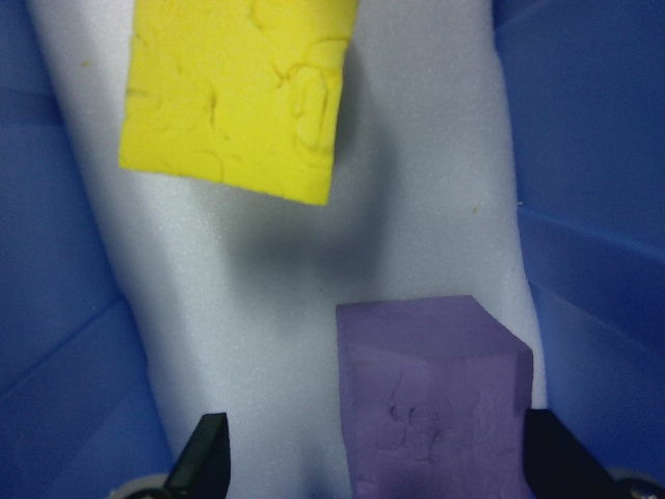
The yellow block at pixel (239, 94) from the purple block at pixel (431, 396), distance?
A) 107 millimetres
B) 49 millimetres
A
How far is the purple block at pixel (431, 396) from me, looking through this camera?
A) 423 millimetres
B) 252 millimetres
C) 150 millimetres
C
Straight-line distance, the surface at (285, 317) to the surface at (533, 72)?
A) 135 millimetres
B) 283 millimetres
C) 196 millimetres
A
